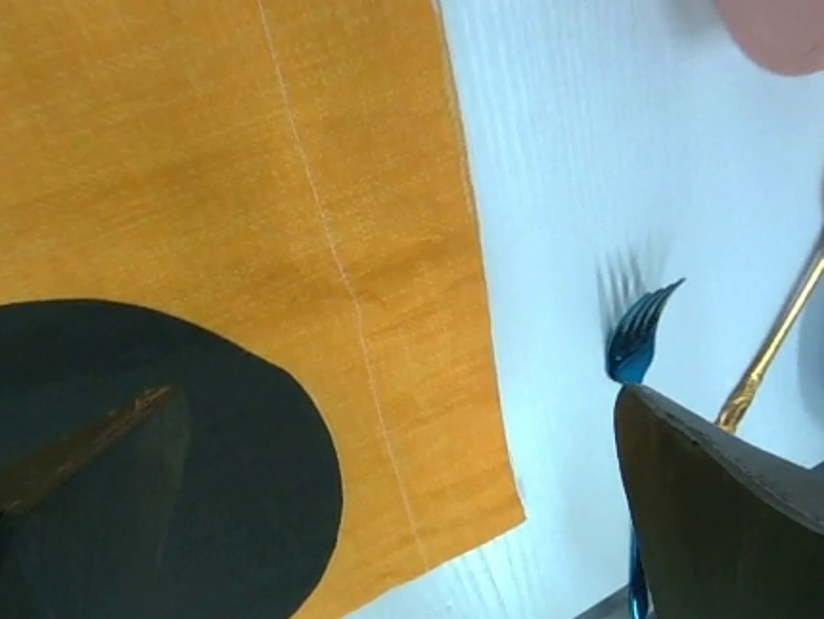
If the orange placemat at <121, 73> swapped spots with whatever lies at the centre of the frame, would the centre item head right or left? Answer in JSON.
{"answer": "left"}
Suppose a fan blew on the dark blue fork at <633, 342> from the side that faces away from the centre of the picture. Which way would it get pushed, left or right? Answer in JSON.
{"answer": "left"}
